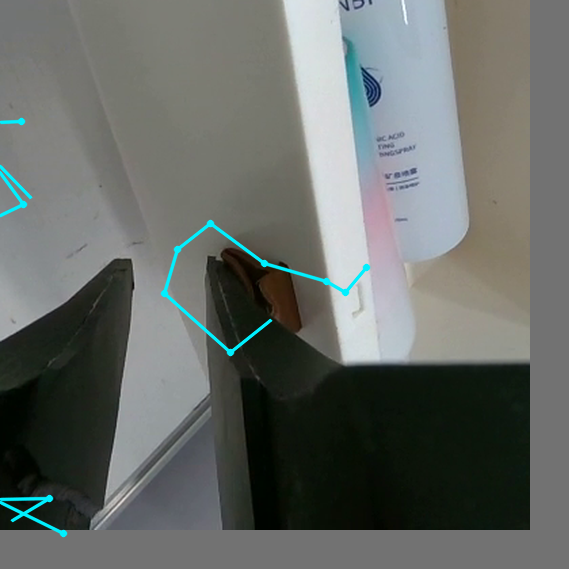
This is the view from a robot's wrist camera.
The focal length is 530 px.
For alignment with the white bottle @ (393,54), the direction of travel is right.
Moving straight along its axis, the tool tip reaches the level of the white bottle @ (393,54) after 8 centimeters.
